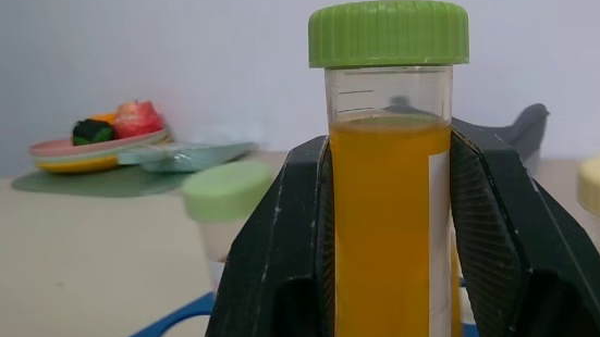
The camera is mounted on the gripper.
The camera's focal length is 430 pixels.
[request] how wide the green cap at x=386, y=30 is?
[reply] about 0.012 meters
